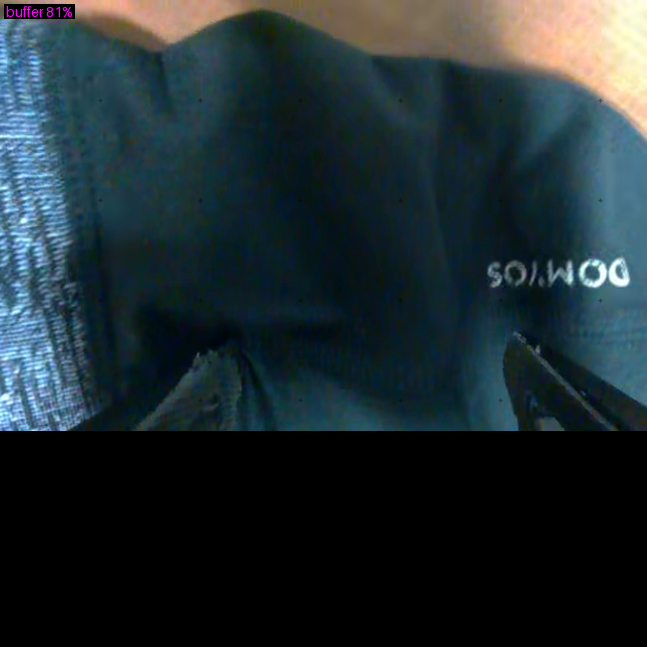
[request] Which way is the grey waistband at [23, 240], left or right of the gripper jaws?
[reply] Left
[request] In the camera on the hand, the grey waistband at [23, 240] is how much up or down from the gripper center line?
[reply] Up: 1.2 inches
